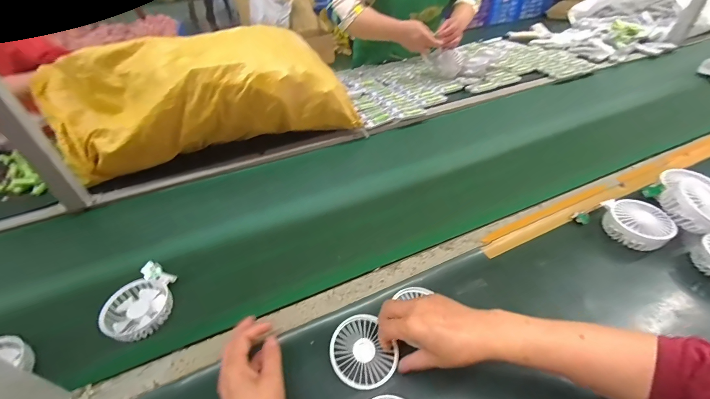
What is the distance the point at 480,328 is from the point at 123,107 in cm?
83.5

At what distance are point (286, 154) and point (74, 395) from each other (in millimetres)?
539

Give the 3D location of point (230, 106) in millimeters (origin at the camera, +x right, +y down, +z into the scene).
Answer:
(-273, -205, 693)

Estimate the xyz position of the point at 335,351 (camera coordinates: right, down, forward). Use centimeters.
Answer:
(-2.5, 20.0, 41.6)

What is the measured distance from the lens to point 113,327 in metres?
0.448

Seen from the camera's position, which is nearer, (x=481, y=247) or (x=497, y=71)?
(x=481, y=247)

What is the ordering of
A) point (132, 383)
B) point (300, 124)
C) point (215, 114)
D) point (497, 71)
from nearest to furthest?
1. point (132, 383)
2. point (215, 114)
3. point (300, 124)
4. point (497, 71)

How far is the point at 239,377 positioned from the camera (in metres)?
0.338

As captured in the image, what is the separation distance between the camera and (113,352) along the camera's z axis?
436 mm

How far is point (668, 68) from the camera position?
3.395 ft

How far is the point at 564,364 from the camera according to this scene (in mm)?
314

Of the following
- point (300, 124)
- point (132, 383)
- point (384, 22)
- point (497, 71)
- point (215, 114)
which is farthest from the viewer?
point (497, 71)

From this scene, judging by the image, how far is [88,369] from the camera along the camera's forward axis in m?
0.418

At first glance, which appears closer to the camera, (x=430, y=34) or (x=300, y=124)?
(x=300, y=124)

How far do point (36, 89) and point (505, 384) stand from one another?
3.456 feet

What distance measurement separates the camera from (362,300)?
0.487m

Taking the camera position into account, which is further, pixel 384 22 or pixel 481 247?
pixel 384 22

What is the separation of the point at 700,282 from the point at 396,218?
50.4 cm

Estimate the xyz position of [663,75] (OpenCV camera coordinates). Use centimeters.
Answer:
(99.3, -40.1, 103.0)

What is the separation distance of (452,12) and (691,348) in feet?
3.586

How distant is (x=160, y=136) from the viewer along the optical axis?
2.185 feet

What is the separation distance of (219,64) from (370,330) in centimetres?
62.8

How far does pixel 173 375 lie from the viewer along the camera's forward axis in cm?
41.5
